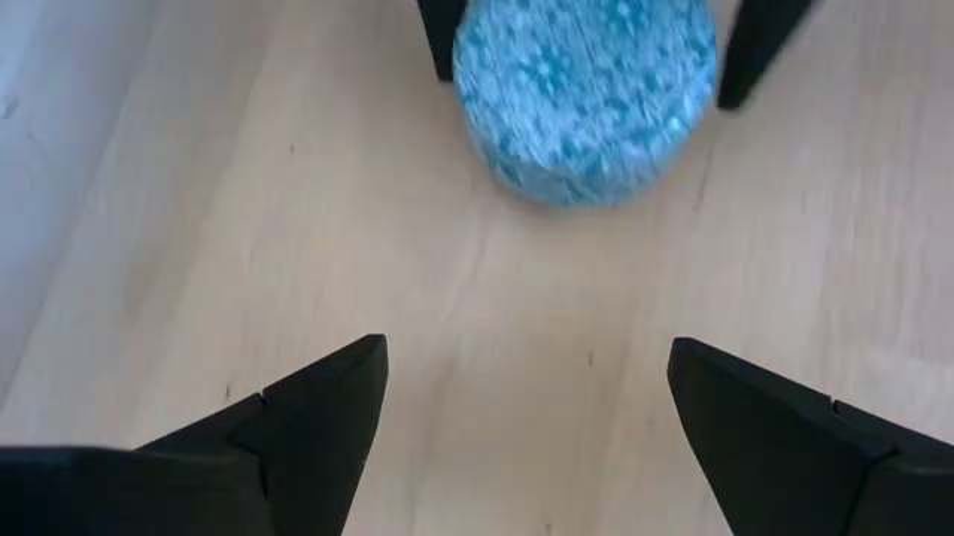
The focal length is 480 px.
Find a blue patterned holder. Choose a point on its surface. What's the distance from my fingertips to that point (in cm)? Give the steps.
Where the fingertips would meet: at (526, 357), depth ≈ 11.0 cm
Blue patterned holder: at (585, 73), depth ≈ 11.5 cm
Ahead = object depth - fingertip depth = 11.5 - 11.0 = 0.5 cm
Right of the fingertips ≈ 1.5 cm
Down from the fingertips ≈ -6.7 cm
Straight-line distance = √(ahead² + right² + down²) = √(0.5² + 1.5² + (-6.7)²) = 6.9 cm
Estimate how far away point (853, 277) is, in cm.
13.6
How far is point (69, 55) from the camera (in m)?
0.18
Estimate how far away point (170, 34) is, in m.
0.18
